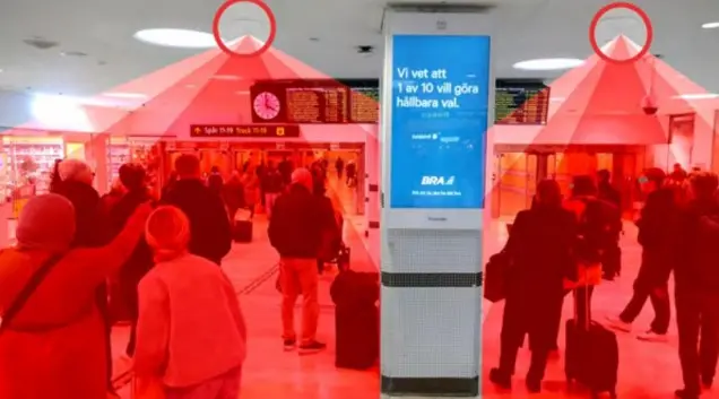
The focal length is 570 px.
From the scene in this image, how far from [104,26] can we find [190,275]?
145 inches

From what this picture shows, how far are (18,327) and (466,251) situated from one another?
2.93m

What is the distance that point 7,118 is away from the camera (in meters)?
10.0

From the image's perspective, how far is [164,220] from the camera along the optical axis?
270 centimetres

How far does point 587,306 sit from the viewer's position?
4.68m

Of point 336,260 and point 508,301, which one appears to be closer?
point 508,301

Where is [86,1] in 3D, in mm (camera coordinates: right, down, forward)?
(-2097, -1520, 4383)

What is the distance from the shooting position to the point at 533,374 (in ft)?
14.8

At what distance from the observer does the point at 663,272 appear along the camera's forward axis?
564cm

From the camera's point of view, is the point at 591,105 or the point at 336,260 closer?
the point at 336,260

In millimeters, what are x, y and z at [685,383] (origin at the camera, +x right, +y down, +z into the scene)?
(2490, 1407, 4355)

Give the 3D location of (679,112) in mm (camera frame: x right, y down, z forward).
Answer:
(7960, -2162, 14172)

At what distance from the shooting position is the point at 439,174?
429cm

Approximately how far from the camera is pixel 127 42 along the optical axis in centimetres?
593

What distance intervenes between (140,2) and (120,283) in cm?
248

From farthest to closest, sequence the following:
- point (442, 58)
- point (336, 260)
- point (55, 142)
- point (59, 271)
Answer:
point (55, 142) → point (336, 260) → point (442, 58) → point (59, 271)

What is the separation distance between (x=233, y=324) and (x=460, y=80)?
2570 millimetres

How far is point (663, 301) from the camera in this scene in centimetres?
582

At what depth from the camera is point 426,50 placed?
4.21 meters

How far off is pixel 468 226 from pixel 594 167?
1404cm

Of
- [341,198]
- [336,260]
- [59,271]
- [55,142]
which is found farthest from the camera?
[341,198]

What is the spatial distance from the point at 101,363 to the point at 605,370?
11.5 ft

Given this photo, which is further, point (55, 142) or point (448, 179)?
point (55, 142)
